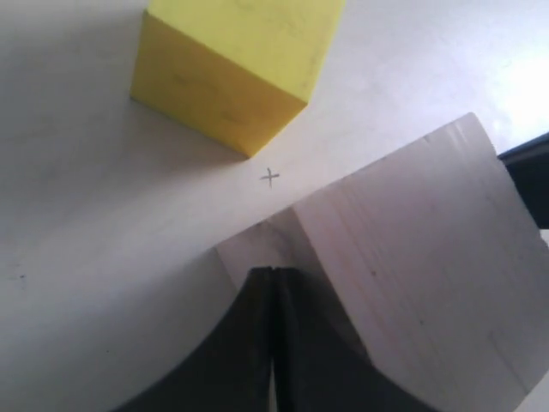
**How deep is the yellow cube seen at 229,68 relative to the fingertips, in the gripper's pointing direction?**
4.1 cm

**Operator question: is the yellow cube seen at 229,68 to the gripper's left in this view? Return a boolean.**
true

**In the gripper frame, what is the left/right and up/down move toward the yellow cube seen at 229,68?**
left by 1.6 cm / up by 6.0 cm

